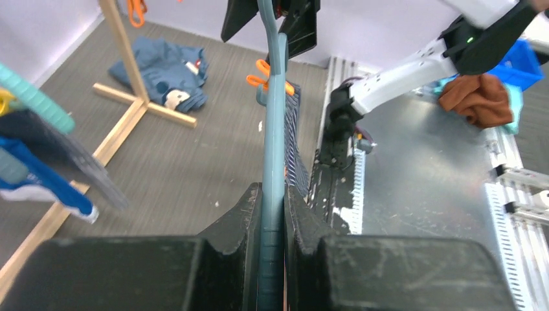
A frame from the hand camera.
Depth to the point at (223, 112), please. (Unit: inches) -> Close to 29.0in.
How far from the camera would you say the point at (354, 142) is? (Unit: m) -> The point at (354, 142) sits about 0.746m away.
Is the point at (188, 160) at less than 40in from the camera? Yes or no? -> yes
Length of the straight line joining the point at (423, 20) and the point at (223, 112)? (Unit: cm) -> ~59.9cm
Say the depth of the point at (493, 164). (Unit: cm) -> Its depth is about 77.7cm.
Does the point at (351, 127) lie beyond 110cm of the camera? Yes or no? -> no
